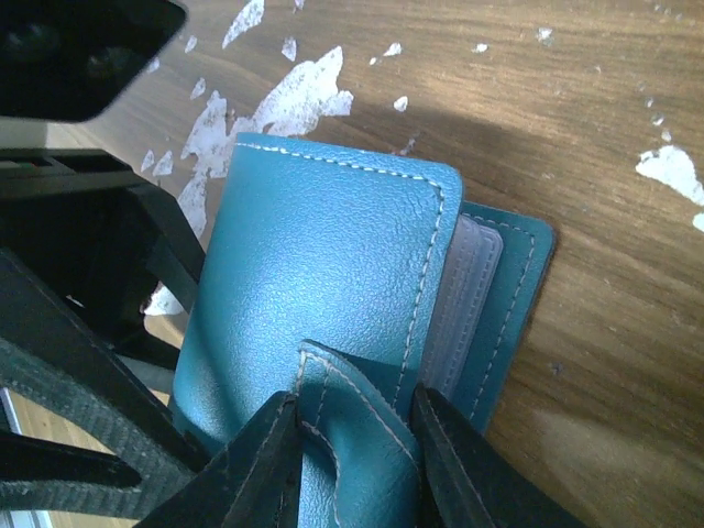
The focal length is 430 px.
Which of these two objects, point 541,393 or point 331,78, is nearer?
point 541,393

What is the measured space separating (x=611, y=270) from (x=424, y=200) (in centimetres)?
4.2

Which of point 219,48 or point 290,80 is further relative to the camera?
point 219,48

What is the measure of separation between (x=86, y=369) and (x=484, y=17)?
0.403ft

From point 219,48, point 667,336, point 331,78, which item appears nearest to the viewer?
point 667,336

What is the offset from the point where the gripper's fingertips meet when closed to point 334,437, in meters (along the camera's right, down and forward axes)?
(-0.004, 0.001, -0.011)

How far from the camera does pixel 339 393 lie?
8.4 cm

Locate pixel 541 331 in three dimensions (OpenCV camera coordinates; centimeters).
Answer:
(4.0, 1.4, 9.2)

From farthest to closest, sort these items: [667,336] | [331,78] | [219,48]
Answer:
[219,48] > [331,78] > [667,336]

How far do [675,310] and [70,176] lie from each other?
14.8cm

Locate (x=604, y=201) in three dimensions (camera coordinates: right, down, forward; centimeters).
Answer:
(5.1, -1.3, 8.7)

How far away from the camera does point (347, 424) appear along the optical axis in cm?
8.3

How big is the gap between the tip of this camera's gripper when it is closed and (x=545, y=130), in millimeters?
76

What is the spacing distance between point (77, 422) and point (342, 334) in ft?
0.186

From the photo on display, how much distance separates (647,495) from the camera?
77 mm

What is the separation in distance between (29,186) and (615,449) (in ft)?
0.467

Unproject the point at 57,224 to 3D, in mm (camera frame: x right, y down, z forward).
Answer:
(-79, -11, 114)

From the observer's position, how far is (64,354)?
3.26 inches

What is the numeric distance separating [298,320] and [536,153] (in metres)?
0.065

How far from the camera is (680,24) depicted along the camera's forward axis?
0.083 m

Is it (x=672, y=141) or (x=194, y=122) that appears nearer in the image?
(x=672, y=141)

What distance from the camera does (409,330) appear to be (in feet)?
0.269

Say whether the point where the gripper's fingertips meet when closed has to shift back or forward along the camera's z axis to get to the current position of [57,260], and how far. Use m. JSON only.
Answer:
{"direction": "forward", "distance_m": 0.026}

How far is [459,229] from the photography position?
9.0cm

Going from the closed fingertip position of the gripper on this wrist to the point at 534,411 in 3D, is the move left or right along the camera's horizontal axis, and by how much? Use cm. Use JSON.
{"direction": "right", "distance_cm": 3.8}

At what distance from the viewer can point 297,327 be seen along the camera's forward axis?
88mm

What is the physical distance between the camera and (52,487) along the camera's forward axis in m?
0.092
